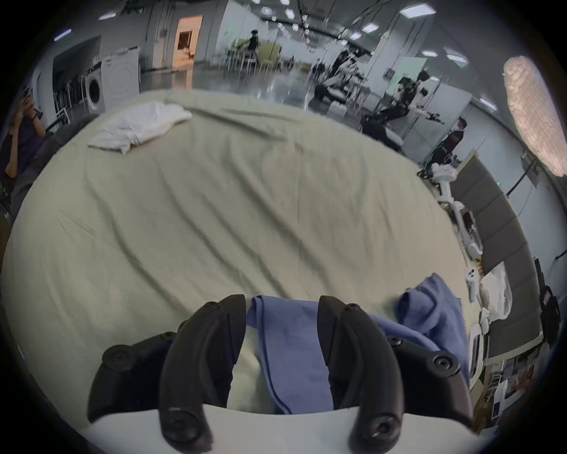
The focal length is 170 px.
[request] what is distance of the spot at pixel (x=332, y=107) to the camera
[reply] About 242.9cm
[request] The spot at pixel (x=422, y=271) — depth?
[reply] About 25.7cm
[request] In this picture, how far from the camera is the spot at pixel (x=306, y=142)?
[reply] About 37.4cm
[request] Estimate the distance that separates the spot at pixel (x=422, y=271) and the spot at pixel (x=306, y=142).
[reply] About 39.2cm
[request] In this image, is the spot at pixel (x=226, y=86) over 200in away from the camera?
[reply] Nope
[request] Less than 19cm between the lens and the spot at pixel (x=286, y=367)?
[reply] Yep
